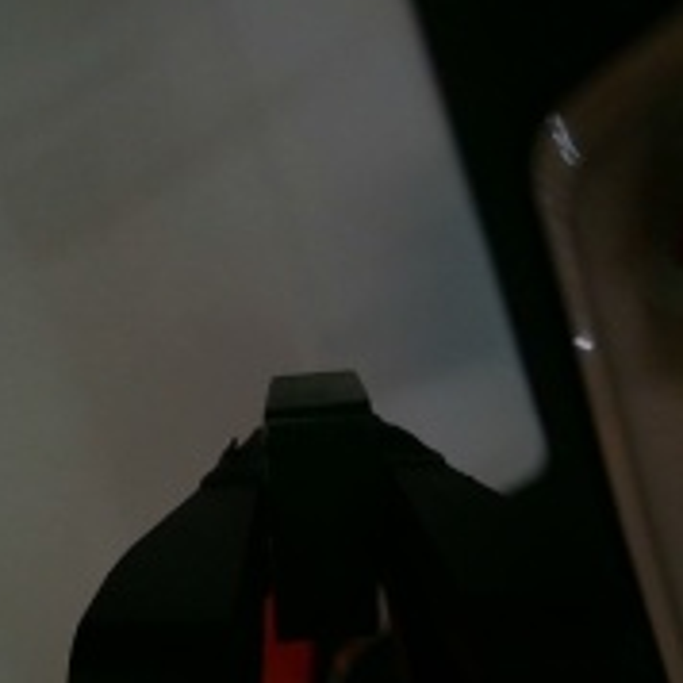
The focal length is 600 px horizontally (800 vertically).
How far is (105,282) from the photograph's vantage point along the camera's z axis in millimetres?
204

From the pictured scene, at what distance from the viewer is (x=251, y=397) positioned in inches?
8.32

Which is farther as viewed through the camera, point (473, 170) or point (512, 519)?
point (473, 170)

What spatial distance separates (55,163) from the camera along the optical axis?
7.80 inches

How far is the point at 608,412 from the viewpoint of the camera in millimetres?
213

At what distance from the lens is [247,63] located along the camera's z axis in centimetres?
19.6

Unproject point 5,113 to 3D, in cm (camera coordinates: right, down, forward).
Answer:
(-11.3, -5.8, 19.5)

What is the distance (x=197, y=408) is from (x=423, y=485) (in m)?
0.125

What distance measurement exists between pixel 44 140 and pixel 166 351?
67 mm

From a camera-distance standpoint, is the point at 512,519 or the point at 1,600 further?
the point at 1,600

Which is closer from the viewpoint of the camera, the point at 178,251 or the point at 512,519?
the point at 512,519

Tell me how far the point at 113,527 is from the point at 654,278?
20.2 centimetres

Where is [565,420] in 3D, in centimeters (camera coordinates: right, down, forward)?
(7.8, 2.1, 21.5)

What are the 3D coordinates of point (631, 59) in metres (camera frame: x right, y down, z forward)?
(0.090, -0.066, 0.199)

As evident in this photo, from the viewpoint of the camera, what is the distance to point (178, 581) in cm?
8.0

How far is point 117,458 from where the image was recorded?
213 millimetres

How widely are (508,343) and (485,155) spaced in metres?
0.048

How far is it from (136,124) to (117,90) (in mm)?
10

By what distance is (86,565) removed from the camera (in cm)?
21.9

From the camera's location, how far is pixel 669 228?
0.208 meters

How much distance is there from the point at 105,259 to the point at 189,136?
43 mm
